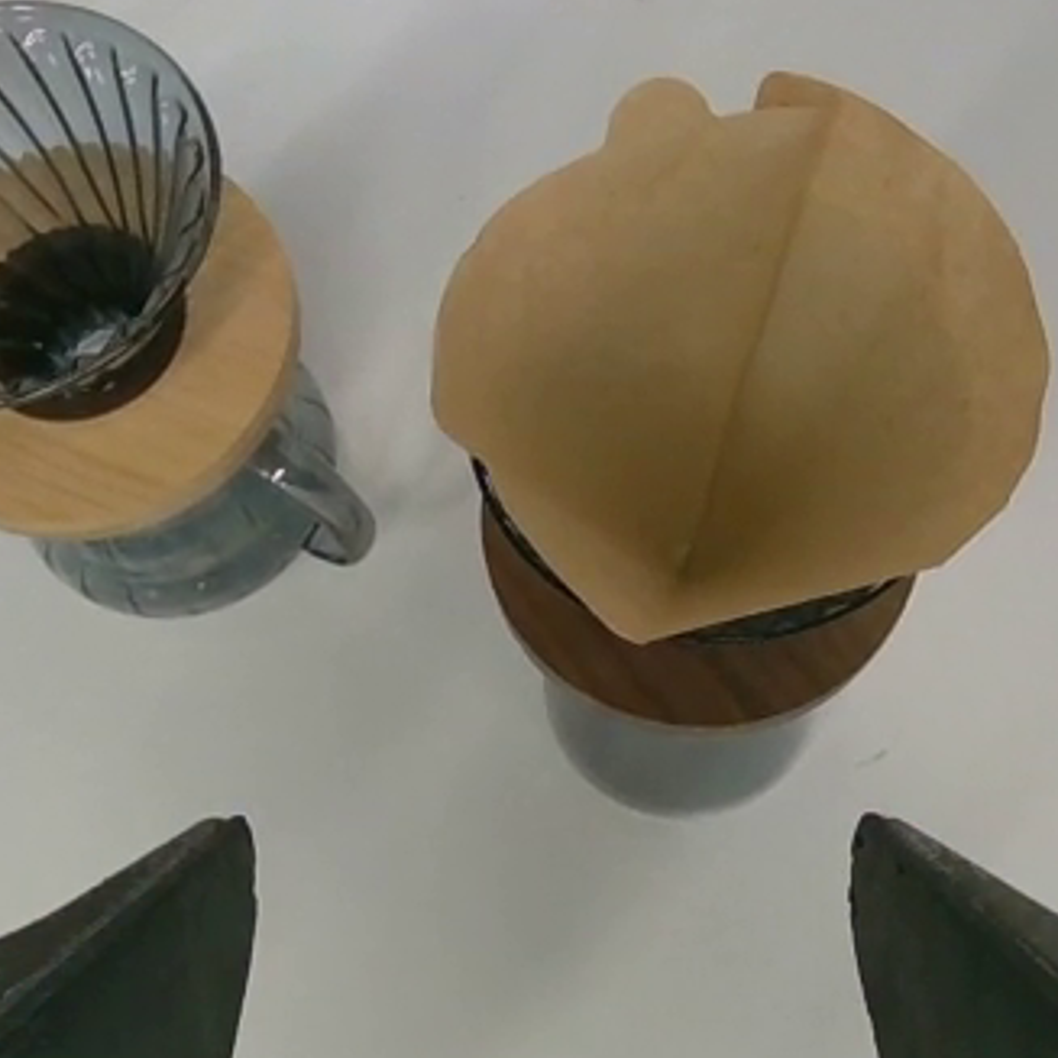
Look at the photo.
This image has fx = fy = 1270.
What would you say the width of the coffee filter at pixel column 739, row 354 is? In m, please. 0.104 metres.
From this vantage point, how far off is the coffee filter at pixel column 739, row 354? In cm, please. 26.2 centimetres.
